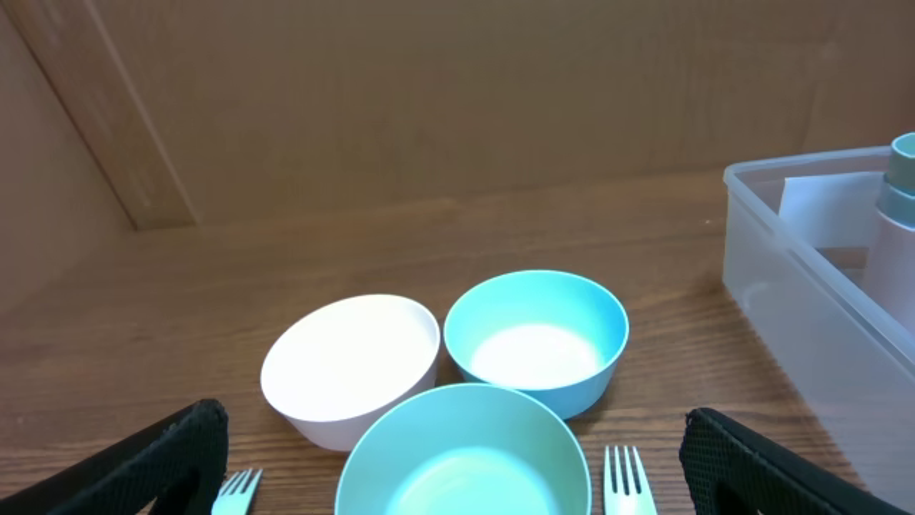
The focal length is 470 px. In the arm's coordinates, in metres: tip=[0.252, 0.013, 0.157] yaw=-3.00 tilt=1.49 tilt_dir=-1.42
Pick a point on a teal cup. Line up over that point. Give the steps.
Teal cup: at (538, 322)
Where the gripper would land: below the picture
Error right in the picture ≈ 0.044 m
Error up in the picture ≈ 0.228 m
Picture right, in the arm's axes = (cos(yaw), sin(yaw)) = (cos(-3.00), sin(-3.00)) = (-0.990, -0.141)
Picture up, in the arm's axes = (-sin(yaw), cos(yaw)) = (0.141, -0.990)
Move = error right · picture right + error up · picture up = 0.044 · (-0.990, -0.141) + 0.228 · (0.141, -0.990) = (-0.011, -0.232) m
Goal = tip + move = (0.252, 0.013) + (-0.011, -0.232) = (0.241, -0.219) m
Length of the move = √((-0.011)² + (-0.232)²) = 0.232 m
Lined up already (within 0.02 m)? 0.232 ≥ 0.02, so no
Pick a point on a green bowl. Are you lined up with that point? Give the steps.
Green bowl: at (472, 451)
Where the gripper would land: below the picture
Error right in the picture ≈ -0.011 m
Error up in the picture ≈ 0.113 m
Picture right, in the arm's axes = (cos(yaw), sin(yaw)) = (cos(-3.00), sin(-3.00)) = (-0.990, -0.141)
Picture up, in the arm's axes = (-sin(yaw), cos(yaw)) = (0.141, -0.990)
Move = error right · picture right + error up · picture up = -0.011 · (-0.990, -0.141) + 0.113 · (0.141, -0.990) = (0.027, -0.110) m
Goal = tip + move = (0.252, 0.013) + (0.027, -0.110) = (0.279, -0.097) m
Length of the move = √(0.027² + (-0.110)²) = 0.113 m
Lined up (within 0.02 m)? 0.113 ≥ 0.02, so no
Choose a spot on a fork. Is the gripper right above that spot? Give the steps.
Fork: at (236, 492)
Where the gripper would land: below the picture
Error right in the picture ≈ -0.151 m
Error up in the picture ≈ 0.097 m
Picture right, in the arm's axes = (cos(yaw), sin(yaw)) = (cos(-3.00), sin(-3.00)) = (-0.990, -0.141)
Picture up, in the arm's axes = (-sin(yaw), cos(yaw)) = (0.141, -0.990)
Move = error right · picture right + error up · picture up = -0.151 · (-0.990, -0.141) + 0.097 · (0.141, -0.990) = (0.163, -0.075) m
Goal = tip + move = (0.252, 0.013) + (0.163, -0.075) = (0.415, -0.062) m
Length of the move = √(0.163² + (-0.075)²) = 0.179 m
Lined up (within 0.02 m)? 0.179 ≥ 0.02, so no
